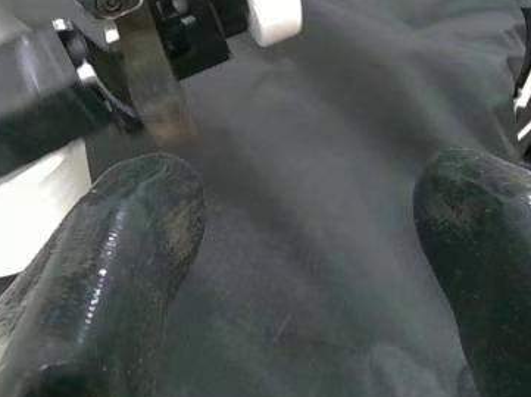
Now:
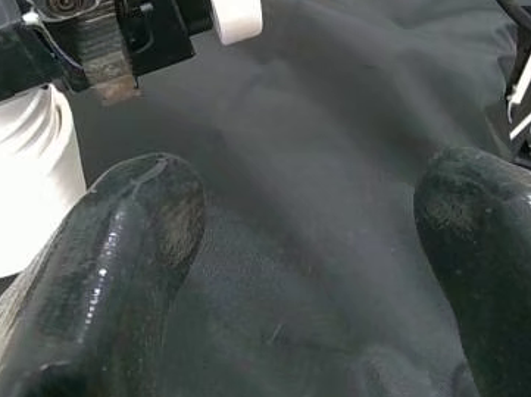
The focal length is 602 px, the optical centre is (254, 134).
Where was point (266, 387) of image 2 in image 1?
[271, 384]
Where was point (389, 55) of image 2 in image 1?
[396, 54]
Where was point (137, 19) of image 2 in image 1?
moved
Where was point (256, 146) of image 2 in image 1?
[263, 144]
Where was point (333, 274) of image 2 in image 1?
[339, 272]
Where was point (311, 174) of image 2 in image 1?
[317, 172]
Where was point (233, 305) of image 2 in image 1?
[238, 301]
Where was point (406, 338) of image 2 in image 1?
[412, 338]
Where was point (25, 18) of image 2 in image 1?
moved
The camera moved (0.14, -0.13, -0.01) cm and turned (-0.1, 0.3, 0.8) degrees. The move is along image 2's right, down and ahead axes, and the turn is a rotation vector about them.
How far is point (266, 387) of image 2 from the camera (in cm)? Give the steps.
Same point in image 1: (271, 384)
Lens distortion: small
Corrected for the turn = (271, 384) rotated by (0.1, -0.3, -0.8) degrees = (271, 382)
Disparity in x = 271 - 266 = 5 px, too small to triangulate
Depth ≈ 17.0 cm
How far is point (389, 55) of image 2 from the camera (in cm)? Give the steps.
Same point in image 1: (396, 54)
Lens distortion: small
Corrected for the turn = (396, 54) rotated by (0.1, -0.3, -0.8) degrees = (392, 51)
Disparity in y = 51 - 55 = -4 px, too small to triangulate
Depth ≈ 26.6 cm
